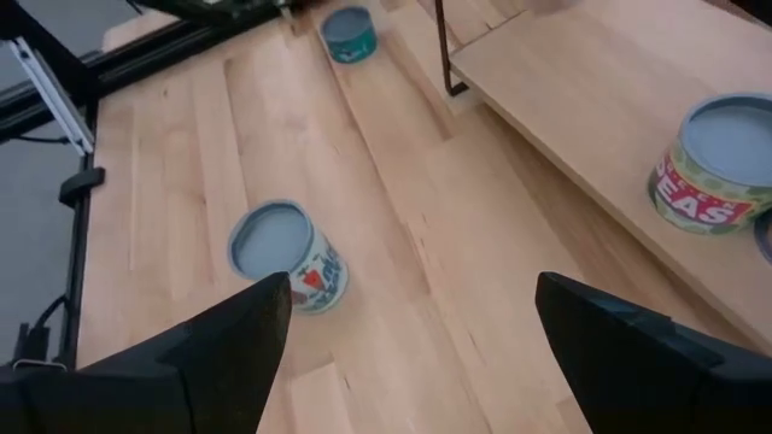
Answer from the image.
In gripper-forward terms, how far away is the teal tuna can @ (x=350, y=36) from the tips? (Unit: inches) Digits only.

15.9

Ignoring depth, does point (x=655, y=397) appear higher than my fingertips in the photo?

no

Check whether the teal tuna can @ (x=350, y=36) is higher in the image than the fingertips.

yes

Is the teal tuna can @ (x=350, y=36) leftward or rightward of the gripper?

left

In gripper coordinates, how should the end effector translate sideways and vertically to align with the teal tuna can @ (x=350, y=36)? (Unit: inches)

2.0 to the left; 3.8 up

